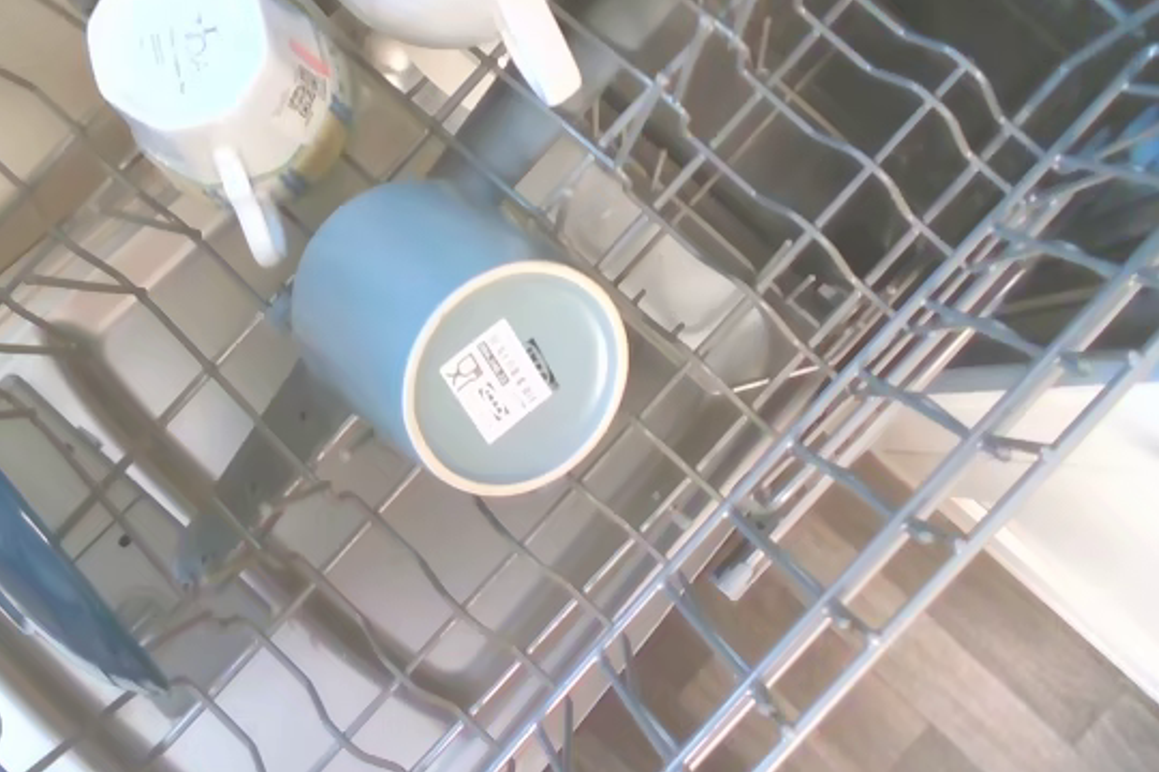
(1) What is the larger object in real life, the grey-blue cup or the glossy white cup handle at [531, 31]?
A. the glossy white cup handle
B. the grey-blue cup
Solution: B
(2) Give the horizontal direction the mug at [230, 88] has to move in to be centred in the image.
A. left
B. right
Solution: B
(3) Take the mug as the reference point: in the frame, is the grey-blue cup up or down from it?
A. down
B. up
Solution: A
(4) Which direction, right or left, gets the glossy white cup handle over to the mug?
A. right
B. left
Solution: B
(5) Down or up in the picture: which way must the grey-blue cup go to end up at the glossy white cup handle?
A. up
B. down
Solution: A
